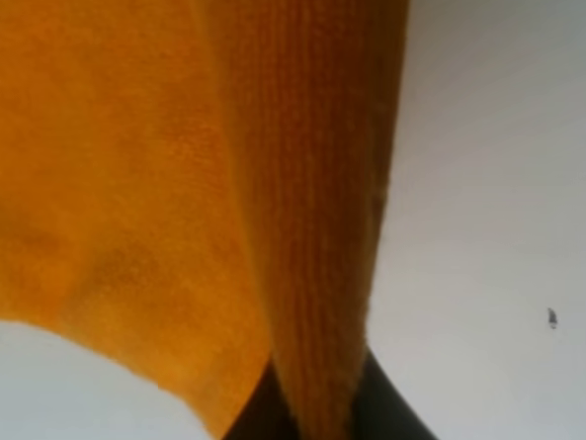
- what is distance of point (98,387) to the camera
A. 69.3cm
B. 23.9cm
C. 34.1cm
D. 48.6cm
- B
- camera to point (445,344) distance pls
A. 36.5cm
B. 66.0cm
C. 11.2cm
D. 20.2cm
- D
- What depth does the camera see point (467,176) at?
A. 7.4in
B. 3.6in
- A
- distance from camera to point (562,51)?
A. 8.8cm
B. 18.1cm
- B
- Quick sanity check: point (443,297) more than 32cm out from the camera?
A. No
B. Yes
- A
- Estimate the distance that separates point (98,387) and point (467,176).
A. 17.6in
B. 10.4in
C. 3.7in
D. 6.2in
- D
